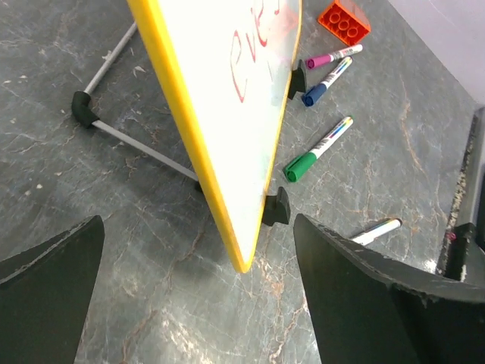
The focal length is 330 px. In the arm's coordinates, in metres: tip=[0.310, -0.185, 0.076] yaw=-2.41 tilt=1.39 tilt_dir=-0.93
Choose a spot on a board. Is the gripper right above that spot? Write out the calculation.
Board: at (220, 45)
Spot straight below the gripper: (198, 223)
Error right in the image ≈ -0.014 m, ignoring height (the point only appears right of the landing spot because of the viewpoint)
Error up in the image ≈ 0.050 m
Image right, in the arm's axes = (cos(yaw), sin(yaw)) = (cos(-2.41), sin(-2.41)) = (-0.744, -0.668)
Image up, in the arm's axes = (-sin(yaw), cos(yaw)) = (0.668, -0.744)
Move = error right × image right + error up × image up = -0.014 × (-0.744, -0.668) + 0.050 × (0.668, -0.744) = (0.044, -0.028) m
Target = tip + move = (0.310, -0.185) + (0.044, -0.028) = (0.354, -0.213) m
Distance to move = √(0.044² + (-0.028)²) = 0.052 m
Lined up (within 0.02 m)? 0.052 ≥ 0.02, so no
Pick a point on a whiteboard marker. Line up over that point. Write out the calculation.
Whiteboard marker: at (310, 98)
Spot straight below the gripper: (198, 223)
Error right in the image ≈ 0.156 m
Error up in the image ≈ 0.185 m
Image right, in the arm's axes = (cos(yaw), sin(yaw)) = (cos(-2.41), sin(-2.41)) = (-0.744, -0.668)
Image up, in the arm's axes = (-sin(yaw), cos(yaw)) = (0.668, -0.744)
Move = error right × image right + error up × image up = 0.156 × (-0.744, -0.668) + 0.185 × (0.668, -0.744) = (0.008, -0.242) m
Target = tip + move = (0.310, -0.185) + (0.008, -0.242) = (0.318, -0.427) m
Distance to move = √(0.008² + (-0.242)²) = 0.242 m
Lined up already (within 0.02 m)? 0.242 ≥ 0.02, so no
